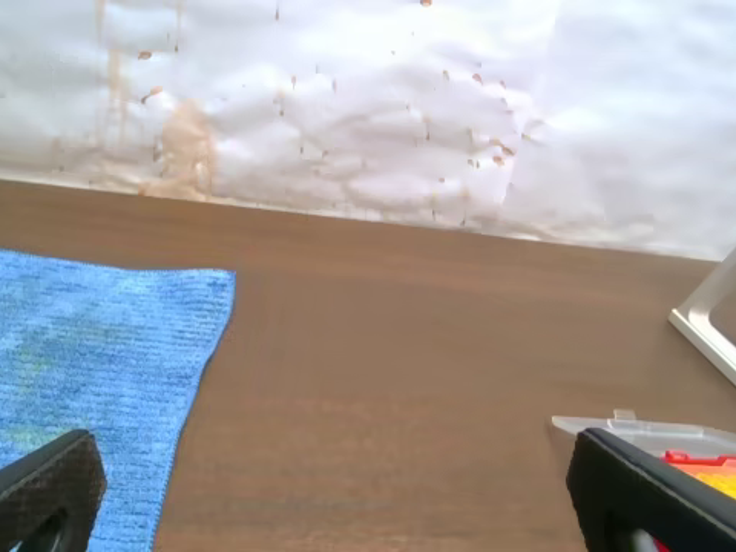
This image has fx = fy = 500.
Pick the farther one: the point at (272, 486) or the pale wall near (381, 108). pale wall near (381, 108)
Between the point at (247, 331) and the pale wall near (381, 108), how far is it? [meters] 0.312
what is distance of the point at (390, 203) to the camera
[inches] 24.4
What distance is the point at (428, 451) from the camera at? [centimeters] 32.3
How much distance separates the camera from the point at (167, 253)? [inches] 18.5
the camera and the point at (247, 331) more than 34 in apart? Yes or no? no
